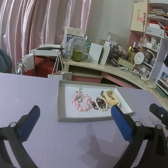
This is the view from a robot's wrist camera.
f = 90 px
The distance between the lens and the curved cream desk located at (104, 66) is 32.3 inches.
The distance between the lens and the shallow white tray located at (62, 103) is 11.3 inches.
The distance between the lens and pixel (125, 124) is 3.0 inches.
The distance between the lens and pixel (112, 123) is 10.3 inches.
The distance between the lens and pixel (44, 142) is 6.2 inches.
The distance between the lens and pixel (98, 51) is 29.9 inches.
